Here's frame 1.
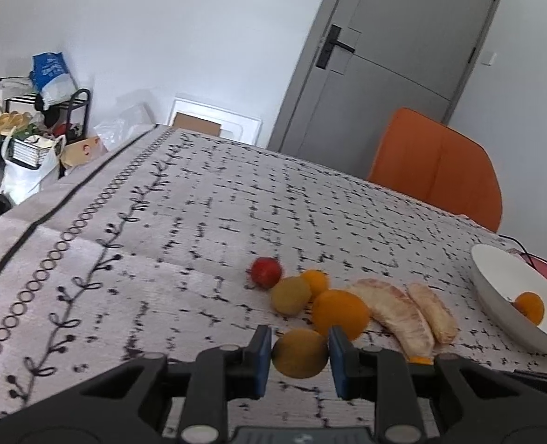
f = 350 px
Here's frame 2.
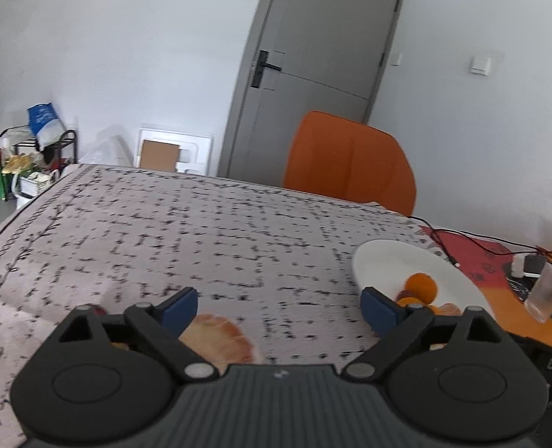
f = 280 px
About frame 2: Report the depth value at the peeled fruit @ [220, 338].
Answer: The depth is 0.19 meters.
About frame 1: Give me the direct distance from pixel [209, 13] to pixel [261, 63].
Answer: It comes to 0.37 meters.
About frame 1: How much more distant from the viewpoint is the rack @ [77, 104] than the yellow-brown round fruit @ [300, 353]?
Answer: My estimate is 1.37 meters.
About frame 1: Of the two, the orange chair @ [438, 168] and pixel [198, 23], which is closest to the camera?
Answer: The orange chair @ [438, 168], by the look of it.
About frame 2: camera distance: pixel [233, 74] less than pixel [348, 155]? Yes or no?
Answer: No.
